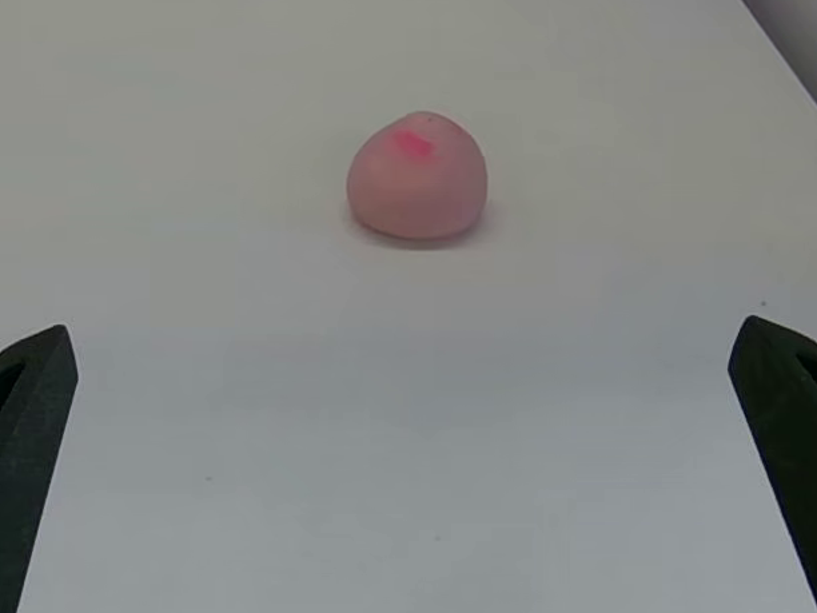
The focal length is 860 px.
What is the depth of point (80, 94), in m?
0.488
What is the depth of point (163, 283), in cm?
37.4
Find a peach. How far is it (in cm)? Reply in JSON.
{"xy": [418, 175], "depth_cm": 36.9}
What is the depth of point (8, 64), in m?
0.514
